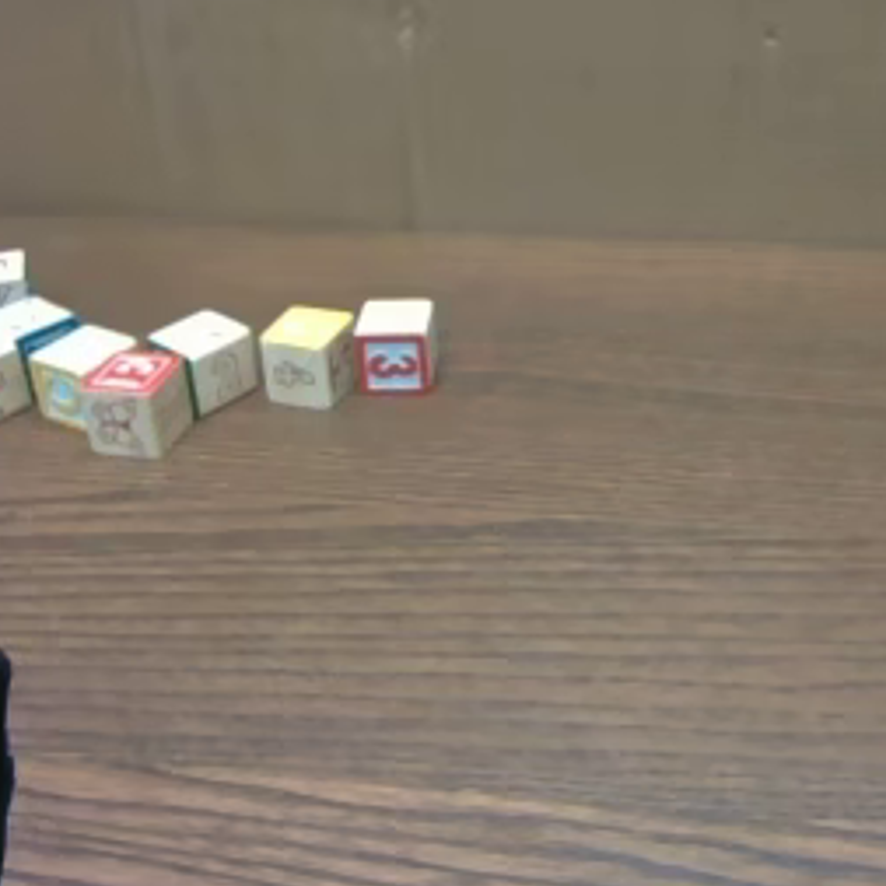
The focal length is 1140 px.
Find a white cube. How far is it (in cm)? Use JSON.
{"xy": [211, 337], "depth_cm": 46.9}
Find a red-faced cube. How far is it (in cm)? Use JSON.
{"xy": [134, 390], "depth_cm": 43.0}
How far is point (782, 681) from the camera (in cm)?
33.6
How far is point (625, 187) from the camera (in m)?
0.622
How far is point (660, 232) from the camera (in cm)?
63.1
